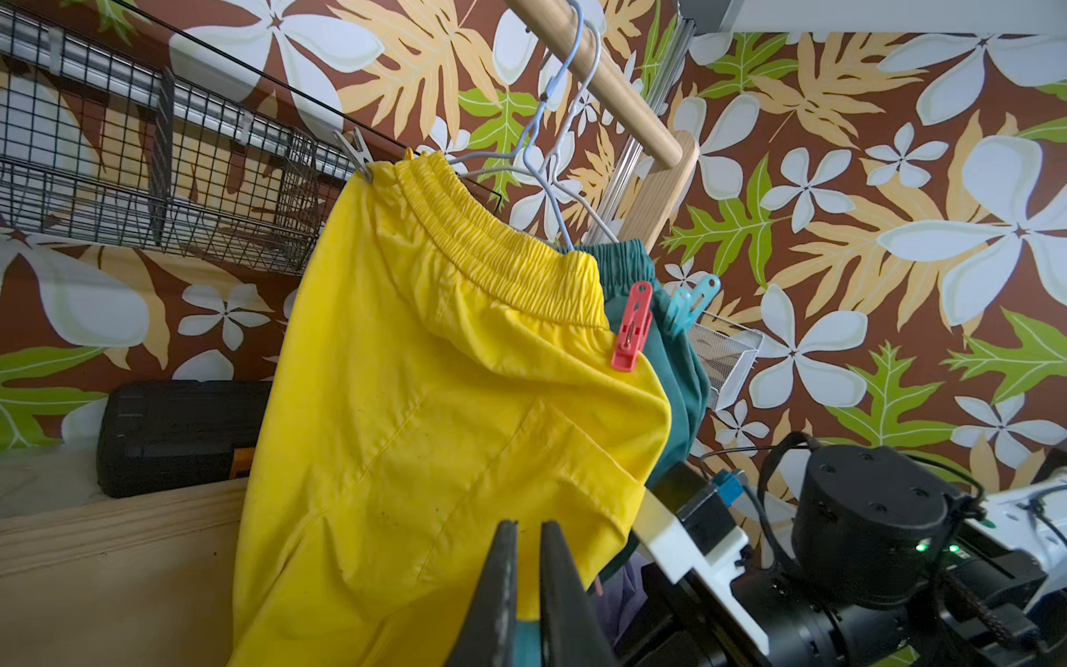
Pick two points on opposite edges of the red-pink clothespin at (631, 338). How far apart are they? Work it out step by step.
True span ~ 5.8 cm
Endpoints: (622, 371), (648, 282)
Apparent span = sqrt((648 - 622)**2 + (371 - 282)**2) = 93 px
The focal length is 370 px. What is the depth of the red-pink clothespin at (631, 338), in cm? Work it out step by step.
Depth = focal length * true span / apparent span = 370 * 5.8 / 93 = 23.1 cm
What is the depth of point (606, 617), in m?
0.309
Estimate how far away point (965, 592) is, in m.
0.203
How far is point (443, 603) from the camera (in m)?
0.248
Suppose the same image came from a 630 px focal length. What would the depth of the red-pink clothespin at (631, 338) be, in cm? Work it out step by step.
Depth = focal length * true span / apparent span = 630 * 5.8 / 93 = 39.3 cm
